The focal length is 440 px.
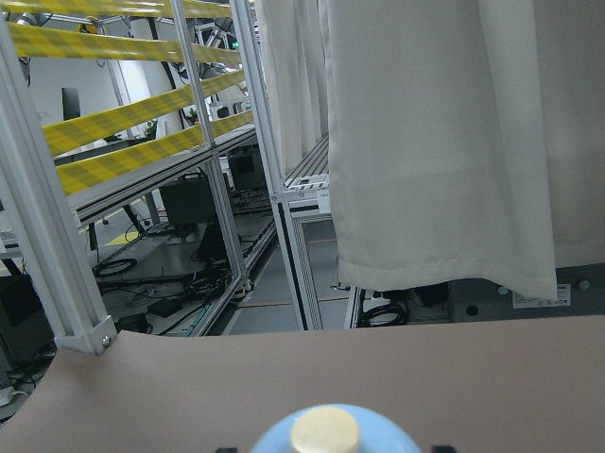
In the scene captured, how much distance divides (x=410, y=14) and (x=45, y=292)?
720 mm

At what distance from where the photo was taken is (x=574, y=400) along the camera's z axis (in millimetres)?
233

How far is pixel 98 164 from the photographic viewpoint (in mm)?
1365

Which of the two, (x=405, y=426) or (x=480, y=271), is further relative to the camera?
(x=480, y=271)

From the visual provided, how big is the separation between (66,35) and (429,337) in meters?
1.40

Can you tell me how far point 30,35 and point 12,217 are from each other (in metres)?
1.10

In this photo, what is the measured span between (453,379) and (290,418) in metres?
0.14

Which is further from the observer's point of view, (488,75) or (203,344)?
(488,75)

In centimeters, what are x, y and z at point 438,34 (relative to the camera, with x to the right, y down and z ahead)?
(24.0, -34.4, 77.7)

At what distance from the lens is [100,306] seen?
0.36m

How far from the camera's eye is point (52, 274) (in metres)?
0.33

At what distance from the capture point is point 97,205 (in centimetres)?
129.8

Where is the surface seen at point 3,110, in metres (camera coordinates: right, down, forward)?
(-0.202, -0.080, 0.295)

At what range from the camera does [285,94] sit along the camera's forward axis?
1070 mm

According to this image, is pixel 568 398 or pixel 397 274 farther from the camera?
pixel 397 274

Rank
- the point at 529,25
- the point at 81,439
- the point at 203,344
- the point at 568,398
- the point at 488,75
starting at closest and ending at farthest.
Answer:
the point at 568,398 < the point at 81,439 < the point at 203,344 < the point at 529,25 < the point at 488,75

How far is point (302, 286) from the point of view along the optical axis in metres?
1.00

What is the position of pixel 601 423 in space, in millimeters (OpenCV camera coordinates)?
(149, 97, 217)

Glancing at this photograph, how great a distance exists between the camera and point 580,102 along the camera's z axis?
783 mm

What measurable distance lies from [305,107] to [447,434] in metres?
1.26

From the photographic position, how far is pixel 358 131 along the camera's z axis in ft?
2.75

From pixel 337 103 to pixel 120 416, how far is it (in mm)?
676

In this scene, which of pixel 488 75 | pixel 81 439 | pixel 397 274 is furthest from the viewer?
pixel 397 274
